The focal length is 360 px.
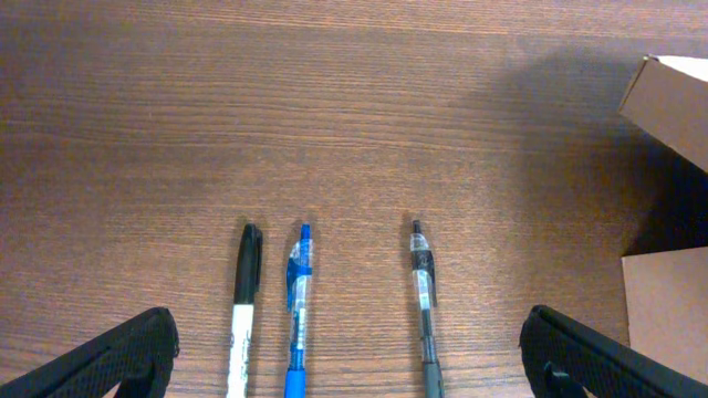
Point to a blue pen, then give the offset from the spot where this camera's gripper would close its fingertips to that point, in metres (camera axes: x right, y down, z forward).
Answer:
(295, 310), offset (-0.035, 0.034, 0.127)

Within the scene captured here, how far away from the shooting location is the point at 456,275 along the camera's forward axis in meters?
0.238

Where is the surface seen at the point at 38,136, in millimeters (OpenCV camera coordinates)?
(-227, -46, 255)

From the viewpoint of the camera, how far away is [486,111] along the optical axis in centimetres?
27.2

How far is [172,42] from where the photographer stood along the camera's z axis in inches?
10.99

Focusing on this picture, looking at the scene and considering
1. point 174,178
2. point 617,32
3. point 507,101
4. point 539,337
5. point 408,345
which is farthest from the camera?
point 617,32

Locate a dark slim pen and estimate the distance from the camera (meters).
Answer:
(424,293), 0.228 meters

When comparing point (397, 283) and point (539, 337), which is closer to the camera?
point (539, 337)

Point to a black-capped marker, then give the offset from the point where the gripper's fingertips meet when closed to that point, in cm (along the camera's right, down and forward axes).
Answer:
[246, 299], offset (-6.5, 2.7, 12.4)

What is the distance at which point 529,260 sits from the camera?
0.795ft

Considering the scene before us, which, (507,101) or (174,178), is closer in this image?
(174,178)

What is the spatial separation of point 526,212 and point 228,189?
8.20 inches

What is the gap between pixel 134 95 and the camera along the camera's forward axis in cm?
26.6

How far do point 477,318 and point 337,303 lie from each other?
91 mm

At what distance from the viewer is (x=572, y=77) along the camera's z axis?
0.282m

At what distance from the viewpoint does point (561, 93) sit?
0.278 m

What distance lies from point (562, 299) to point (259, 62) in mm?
275

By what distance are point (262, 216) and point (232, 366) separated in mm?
94

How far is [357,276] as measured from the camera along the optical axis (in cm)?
23.6

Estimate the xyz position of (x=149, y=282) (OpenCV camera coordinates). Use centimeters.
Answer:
(-13.2, 5.3, 23.0)
